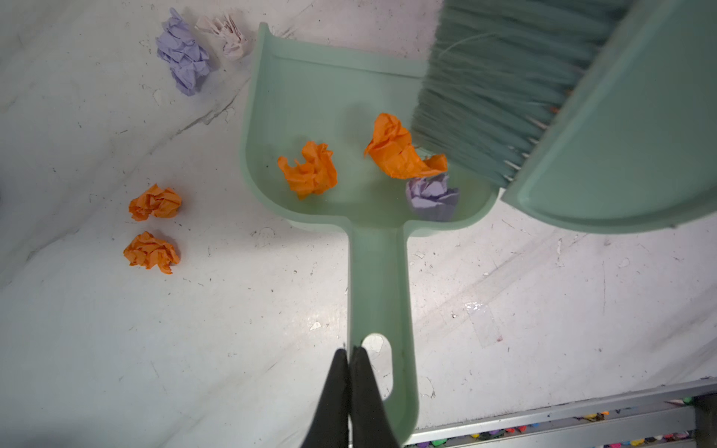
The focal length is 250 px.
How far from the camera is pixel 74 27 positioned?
189mm

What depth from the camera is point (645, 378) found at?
22.1cm

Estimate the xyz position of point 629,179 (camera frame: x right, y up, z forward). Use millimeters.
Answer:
(98, 14, 89)

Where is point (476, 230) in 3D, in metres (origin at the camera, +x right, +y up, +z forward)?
(0.102, -0.007, 0.208)

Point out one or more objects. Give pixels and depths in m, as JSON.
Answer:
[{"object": "green dustpan", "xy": [310, 97], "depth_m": 0.180}, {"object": "paper scraps", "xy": [310, 171], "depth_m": 0.141}]

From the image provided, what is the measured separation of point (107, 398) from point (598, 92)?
358mm

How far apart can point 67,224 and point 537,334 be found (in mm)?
394

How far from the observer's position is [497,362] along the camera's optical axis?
21.6 centimetres

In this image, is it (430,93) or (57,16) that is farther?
(57,16)

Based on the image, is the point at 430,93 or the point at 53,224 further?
the point at 53,224

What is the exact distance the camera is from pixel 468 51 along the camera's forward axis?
0.109 meters

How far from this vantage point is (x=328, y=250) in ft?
0.675

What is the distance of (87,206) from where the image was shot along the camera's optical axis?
0.199 metres

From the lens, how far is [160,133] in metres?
0.196

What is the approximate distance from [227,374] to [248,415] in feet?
0.126

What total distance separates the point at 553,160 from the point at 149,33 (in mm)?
273

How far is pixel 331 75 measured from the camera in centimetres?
18.5
